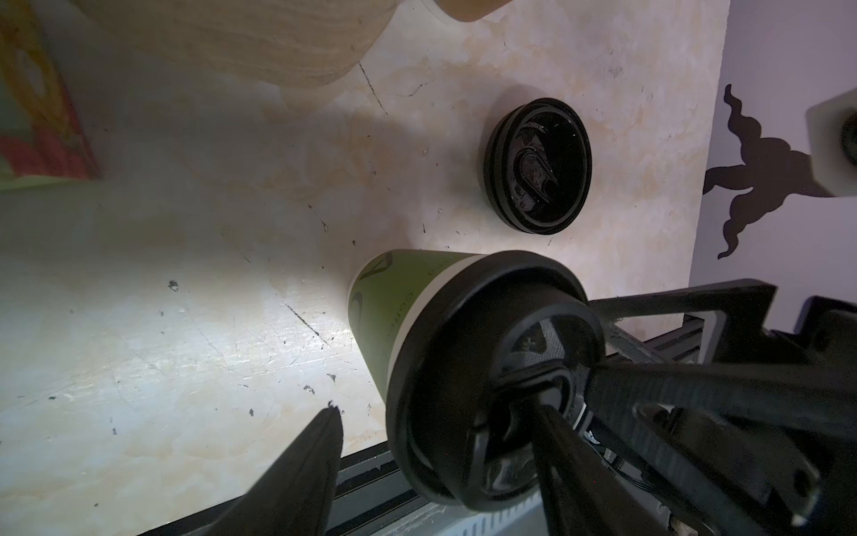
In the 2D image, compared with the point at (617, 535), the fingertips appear higher.
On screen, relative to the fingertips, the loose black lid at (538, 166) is higher.
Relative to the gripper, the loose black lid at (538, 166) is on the right.
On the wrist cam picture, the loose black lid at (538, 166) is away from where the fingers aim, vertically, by 4.1 cm up.
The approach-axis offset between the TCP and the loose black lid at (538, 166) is 17.9 cm.
